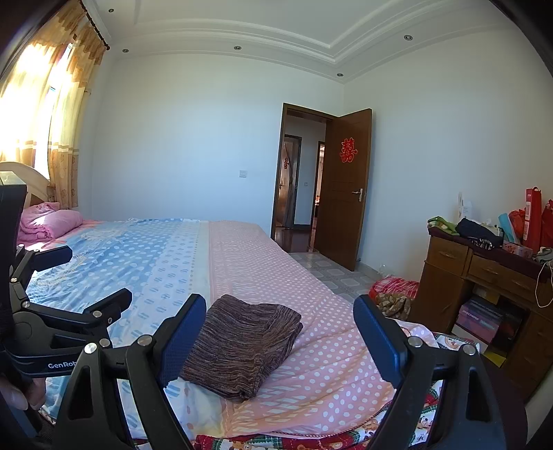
**Report the depth value at the door @ x=347, y=187.**
256cm

**Report the depth value at the bed @ x=242, y=263.**
86cm

**Report the depth value at the spot at x=190, y=88.**
200cm

**Report the depth value at the spot at x=346, y=327.**
49cm

**Report the depth value at the garment @ x=242, y=346.**
37cm

**Report the depth value at the spot at x=451, y=192.**
131cm

**By how much does the camera's distance to the spot at x=162, y=142 exceed its distance to the spot at x=160, y=223?**
66cm

**I need the actual distance from the door @ x=347, y=187 to the garment @ x=242, y=346, not the on-screen one.**
253cm

